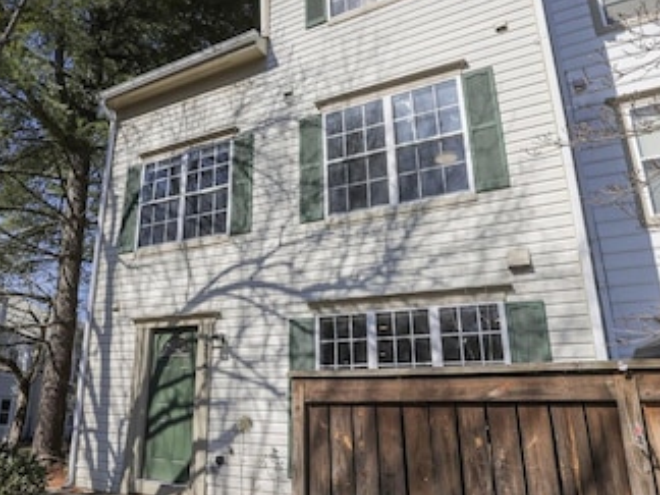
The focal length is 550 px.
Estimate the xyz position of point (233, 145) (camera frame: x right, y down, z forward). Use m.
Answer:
(-1.62, -1.68, 8.85)

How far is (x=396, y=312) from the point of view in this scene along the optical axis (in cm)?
723

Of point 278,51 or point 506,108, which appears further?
point 278,51

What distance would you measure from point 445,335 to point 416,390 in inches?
146

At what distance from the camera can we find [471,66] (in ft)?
24.8

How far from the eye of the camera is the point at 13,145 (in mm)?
10933

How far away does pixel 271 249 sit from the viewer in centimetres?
813

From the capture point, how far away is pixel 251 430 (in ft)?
24.8

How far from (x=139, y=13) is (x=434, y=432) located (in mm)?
11131

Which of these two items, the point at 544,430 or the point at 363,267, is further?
the point at 363,267

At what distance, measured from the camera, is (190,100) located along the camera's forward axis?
9576 millimetres

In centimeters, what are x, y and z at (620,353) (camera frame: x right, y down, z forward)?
(298, 109, 655)

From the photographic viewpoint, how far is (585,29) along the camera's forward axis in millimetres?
7882

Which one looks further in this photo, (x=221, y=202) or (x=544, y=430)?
(x=221, y=202)

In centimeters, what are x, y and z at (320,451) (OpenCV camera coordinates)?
(-9, 122, 346)

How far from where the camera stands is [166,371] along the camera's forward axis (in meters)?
8.49

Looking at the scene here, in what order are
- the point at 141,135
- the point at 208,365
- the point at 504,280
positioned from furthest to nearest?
the point at 141,135 → the point at 208,365 → the point at 504,280

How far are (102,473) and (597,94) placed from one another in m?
8.86

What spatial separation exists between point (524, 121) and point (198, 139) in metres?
5.07

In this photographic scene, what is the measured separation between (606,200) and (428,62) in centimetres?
282

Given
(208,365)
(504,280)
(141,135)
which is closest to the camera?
(504,280)

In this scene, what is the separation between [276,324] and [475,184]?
10.5ft

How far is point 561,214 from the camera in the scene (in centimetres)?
666
